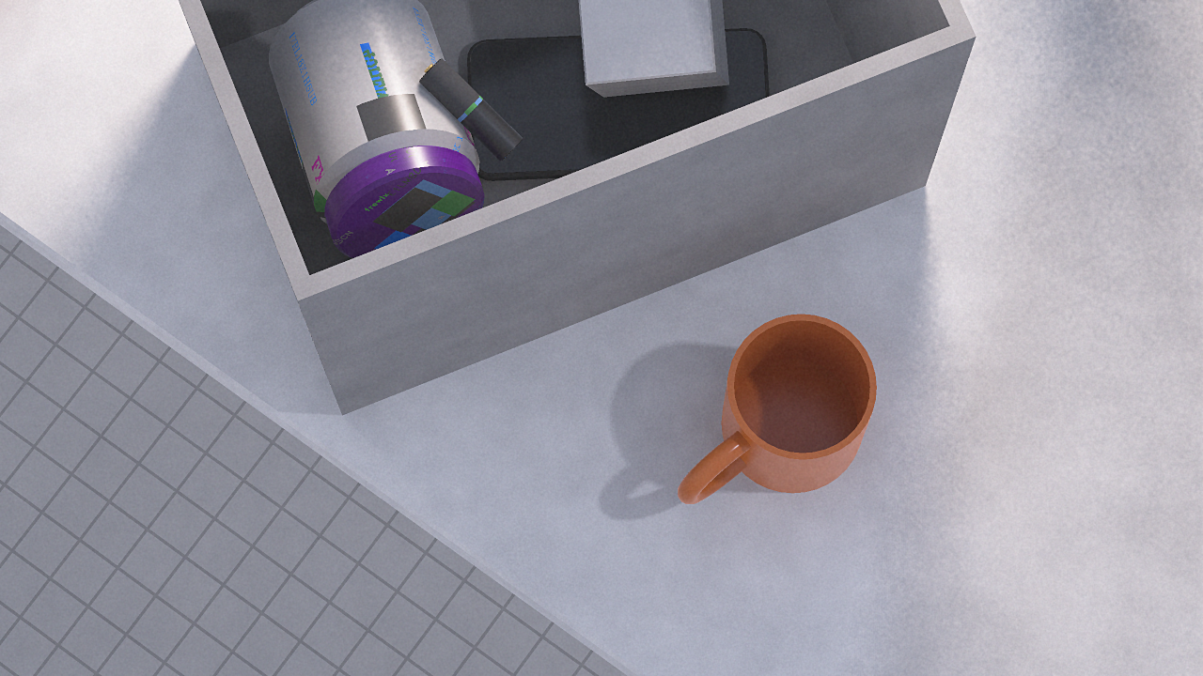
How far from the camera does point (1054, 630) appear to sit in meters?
1.488

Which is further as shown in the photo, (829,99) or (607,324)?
(607,324)

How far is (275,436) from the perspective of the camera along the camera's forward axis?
229.1cm

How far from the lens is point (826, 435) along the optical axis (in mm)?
1506

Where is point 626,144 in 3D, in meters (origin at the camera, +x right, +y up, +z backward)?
(0.012, 0.093, -1.533)

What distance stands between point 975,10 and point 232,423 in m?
0.887

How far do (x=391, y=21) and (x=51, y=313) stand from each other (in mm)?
961

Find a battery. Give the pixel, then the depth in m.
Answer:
(470, 109), 1.388 m

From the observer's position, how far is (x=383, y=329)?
1.394 meters

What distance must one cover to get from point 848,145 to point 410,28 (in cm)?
20.0

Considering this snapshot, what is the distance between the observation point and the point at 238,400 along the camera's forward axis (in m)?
2.297

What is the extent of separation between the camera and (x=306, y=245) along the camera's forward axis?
1530 millimetres

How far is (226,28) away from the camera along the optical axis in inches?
60.33

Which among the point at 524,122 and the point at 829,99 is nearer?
the point at 829,99

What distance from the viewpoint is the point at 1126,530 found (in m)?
1.499

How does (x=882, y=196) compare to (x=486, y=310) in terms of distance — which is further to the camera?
(x=882, y=196)

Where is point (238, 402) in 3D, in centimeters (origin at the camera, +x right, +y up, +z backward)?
(-26.0, -4.6, -229.7)

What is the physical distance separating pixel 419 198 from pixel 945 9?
0.241 metres
